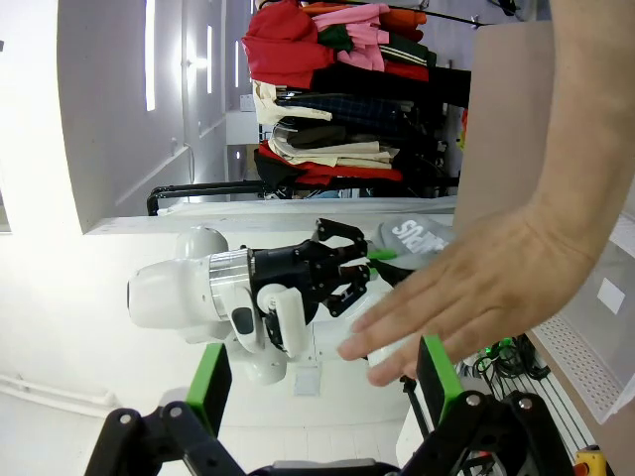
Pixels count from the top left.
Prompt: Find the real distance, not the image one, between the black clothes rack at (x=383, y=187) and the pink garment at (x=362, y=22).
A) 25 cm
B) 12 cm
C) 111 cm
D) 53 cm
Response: C

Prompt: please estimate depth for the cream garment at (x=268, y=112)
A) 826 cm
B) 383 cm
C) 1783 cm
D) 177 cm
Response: D

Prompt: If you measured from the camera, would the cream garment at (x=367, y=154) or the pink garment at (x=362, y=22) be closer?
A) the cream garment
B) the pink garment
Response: B

